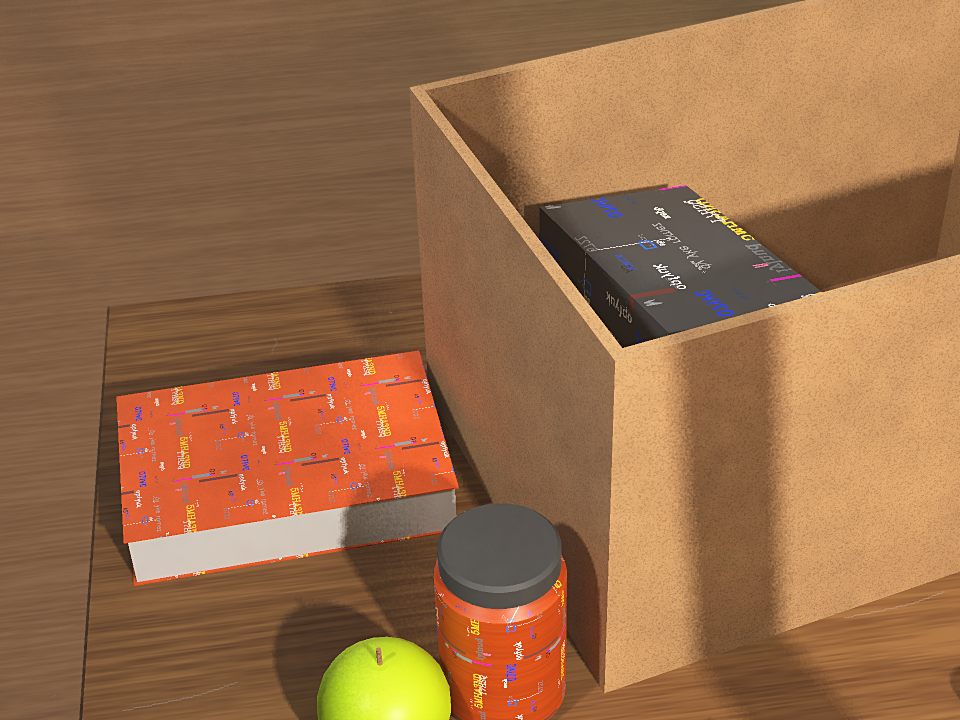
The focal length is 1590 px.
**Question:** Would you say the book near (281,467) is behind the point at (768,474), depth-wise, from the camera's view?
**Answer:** yes

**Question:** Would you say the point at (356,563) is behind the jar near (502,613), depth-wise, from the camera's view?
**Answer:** yes

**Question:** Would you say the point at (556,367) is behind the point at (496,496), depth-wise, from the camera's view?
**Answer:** no

